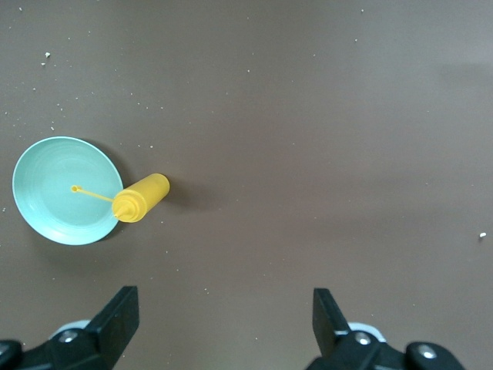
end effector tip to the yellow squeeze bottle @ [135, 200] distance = 28.4 centimetres
